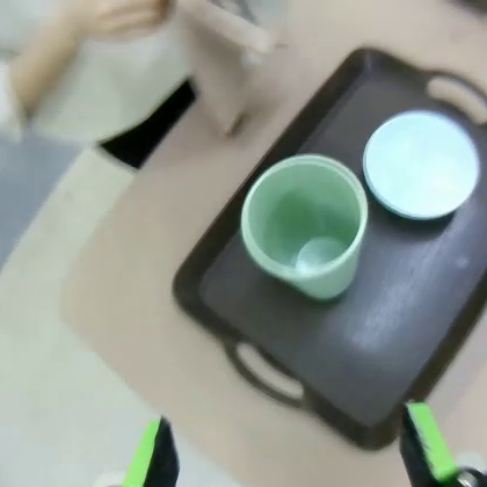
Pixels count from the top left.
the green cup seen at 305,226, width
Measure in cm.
9.2 centimeters or so.
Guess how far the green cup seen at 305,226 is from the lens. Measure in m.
About 0.405 meters from the camera.
